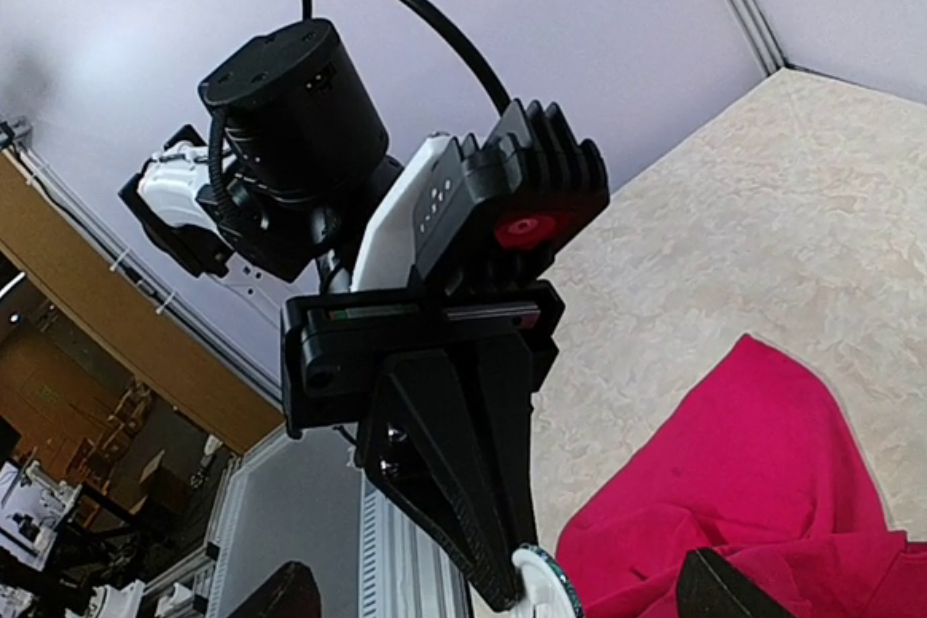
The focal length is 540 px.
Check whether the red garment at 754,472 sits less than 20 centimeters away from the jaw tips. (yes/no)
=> no
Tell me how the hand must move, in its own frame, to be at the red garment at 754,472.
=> right by 19.8 centimeters, down by 17.4 centimeters and forward by 20.8 centimeters
